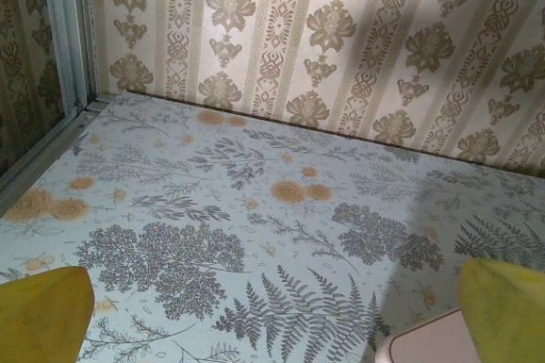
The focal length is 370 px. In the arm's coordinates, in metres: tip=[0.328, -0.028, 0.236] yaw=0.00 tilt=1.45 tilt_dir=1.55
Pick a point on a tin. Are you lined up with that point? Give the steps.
Tin: pixel (434, 349)
Spot straight below the gripper: below the image
Gap right in the image ≈ 0.129 m
Gap up in the image ≈ 0.064 m
Image right, in the arm's axes = (cos(yaw), sin(yaw)) = (cos(0.00), sin(0.00)) = (1.000, 0.000)
Image up, in the arm's axes = (-sin(yaw), cos(yaw)) = (0.000, 1.000)
Move = gap right · image right + gap up · image up = 0.129 · (1.000, 0.000) + 0.064 · (0.000, 1.000) = (0.129, 0.064) m
New position = tip + move = (0.328, -0.028) + (0.129, 0.064) = (0.457, 0.036) m
Distance to move = √(0.129² + 0.064²) = 0.144 m
Lined up (within 0.02 m)? 0.144 ≥ 0.02, so no
